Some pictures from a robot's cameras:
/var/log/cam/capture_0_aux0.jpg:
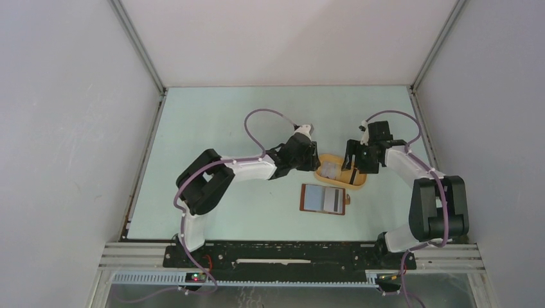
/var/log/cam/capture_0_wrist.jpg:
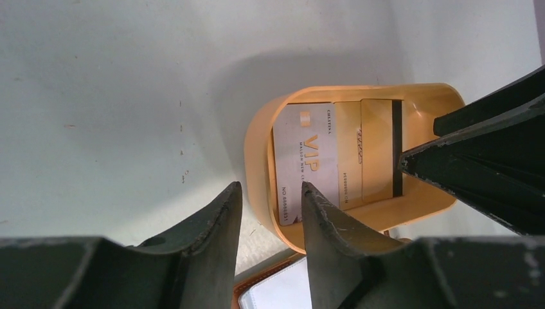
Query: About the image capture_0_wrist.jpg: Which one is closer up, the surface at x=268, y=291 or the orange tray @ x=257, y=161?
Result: the orange tray @ x=257, y=161
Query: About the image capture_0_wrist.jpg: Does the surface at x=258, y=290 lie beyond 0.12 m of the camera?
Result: yes
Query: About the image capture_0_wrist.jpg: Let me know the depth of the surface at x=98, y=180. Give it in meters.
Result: 0.152 m
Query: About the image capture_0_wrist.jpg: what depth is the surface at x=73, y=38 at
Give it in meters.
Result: 0.144 m
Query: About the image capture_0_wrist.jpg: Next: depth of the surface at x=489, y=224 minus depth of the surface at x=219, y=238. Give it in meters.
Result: 0.242 m
